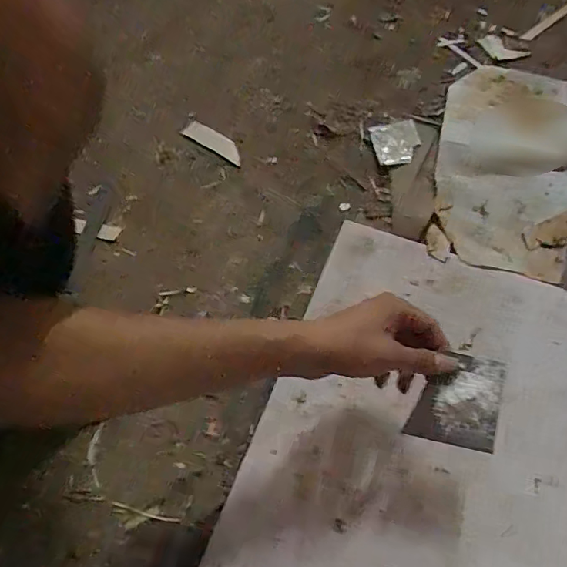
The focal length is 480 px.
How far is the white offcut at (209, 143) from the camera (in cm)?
62.5
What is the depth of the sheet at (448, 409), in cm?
39.6
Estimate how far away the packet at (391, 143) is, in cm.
62.1
